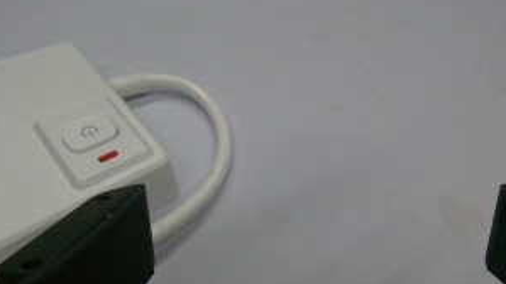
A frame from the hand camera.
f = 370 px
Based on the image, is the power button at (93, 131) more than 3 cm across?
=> No
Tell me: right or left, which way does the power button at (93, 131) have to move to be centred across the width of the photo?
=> Right
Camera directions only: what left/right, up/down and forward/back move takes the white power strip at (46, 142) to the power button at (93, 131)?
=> Right by 1.5 cm; up by 0.5 cm; forward by 0.3 cm
